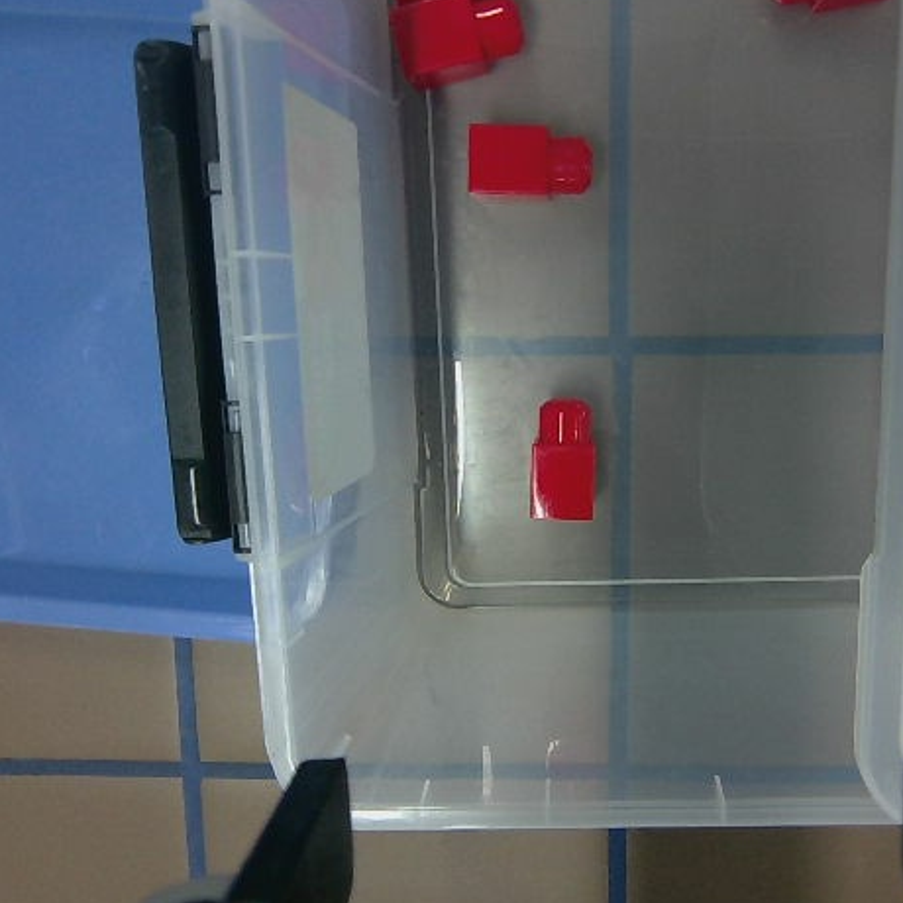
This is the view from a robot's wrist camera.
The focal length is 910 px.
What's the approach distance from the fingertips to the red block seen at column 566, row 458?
Approx. 28.3 cm.

